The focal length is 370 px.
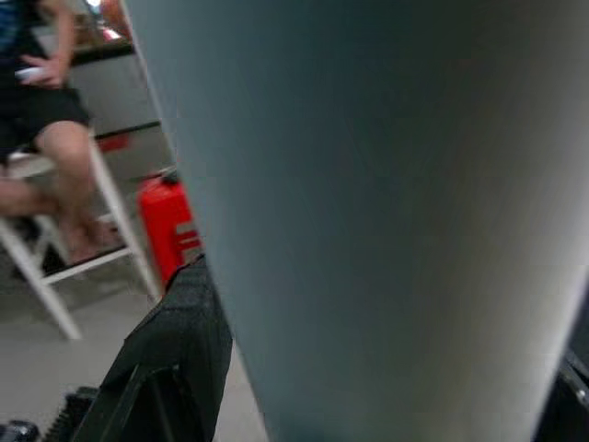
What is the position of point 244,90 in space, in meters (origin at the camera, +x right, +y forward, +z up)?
(-0.005, 0.043, 0.015)

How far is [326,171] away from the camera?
0.044 m

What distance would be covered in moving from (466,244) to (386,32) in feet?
0.090

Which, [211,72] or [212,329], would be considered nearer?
[211,72]

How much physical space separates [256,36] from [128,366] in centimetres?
5.5

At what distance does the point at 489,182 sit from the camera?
4.3cm

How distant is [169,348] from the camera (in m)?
0.064

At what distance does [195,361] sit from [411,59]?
5.8 centimetres

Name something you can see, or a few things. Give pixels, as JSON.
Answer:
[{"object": "white chair", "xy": [112, 195]}, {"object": "red container", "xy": [176, 226]}]

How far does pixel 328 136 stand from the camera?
0.139ft

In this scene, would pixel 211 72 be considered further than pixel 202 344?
No

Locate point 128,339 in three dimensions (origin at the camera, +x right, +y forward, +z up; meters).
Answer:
(-0.029, 0.067, -0.022)

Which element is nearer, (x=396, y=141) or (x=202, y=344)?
(x=396, y=141)

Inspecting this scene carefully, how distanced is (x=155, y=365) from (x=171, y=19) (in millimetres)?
52

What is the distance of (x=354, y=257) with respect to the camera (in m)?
0.049

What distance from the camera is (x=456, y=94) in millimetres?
40

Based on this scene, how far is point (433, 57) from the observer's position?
3.8cm

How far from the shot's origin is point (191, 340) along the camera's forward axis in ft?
0.213
